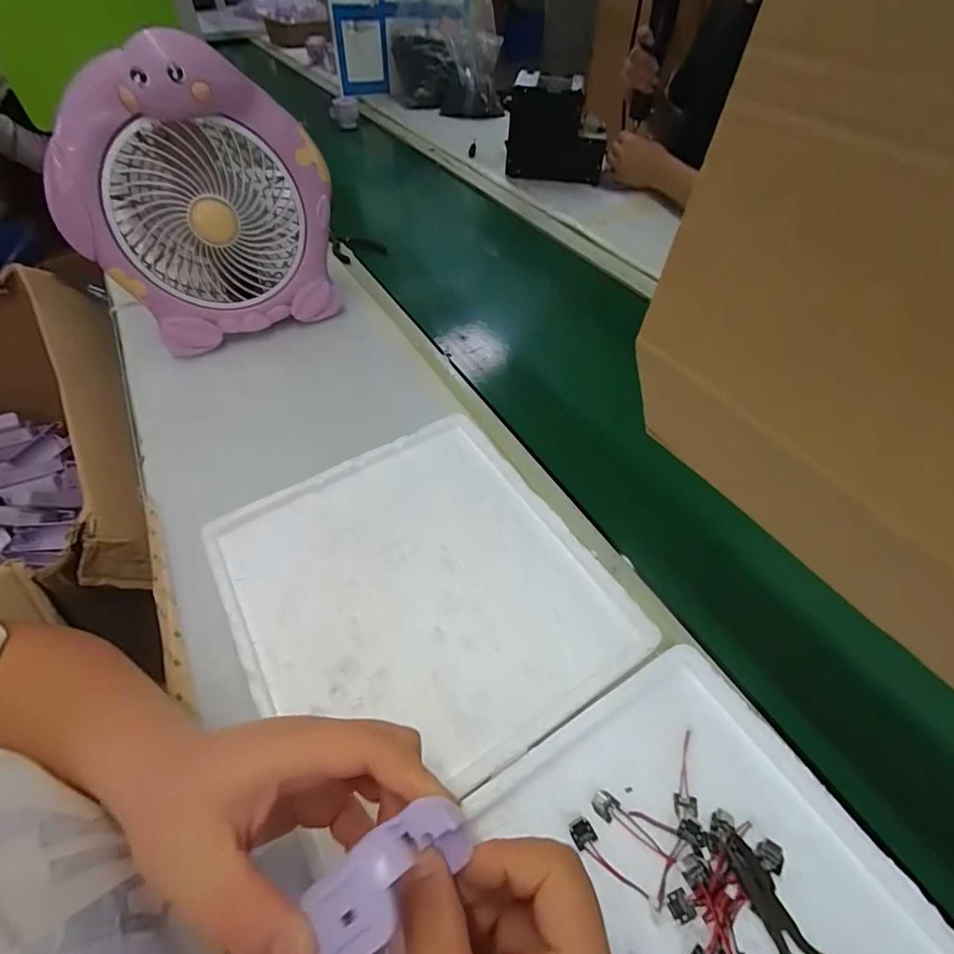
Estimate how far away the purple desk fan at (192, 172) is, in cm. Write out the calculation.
Edges: (181, 30), (181, 357)
True span ~ 37.2 cm
Span in pixels = 357 - 30 = 327 px
Focal length ~ 480 px
Depth = focal length * true span / span in pixels = 480 * 37.2 / 327 = 54.6 cm
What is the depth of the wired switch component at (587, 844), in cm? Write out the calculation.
Edges: (579, 816), (646, 900)
True span ~ 5.8 cm
Span in pixels = sqrt((646 - 579)**2 + (900 - 816)**2) = 107 px
Depth = focal length * true span / span in pixels = 480 * 5.8 / 107 = 26.0 cm
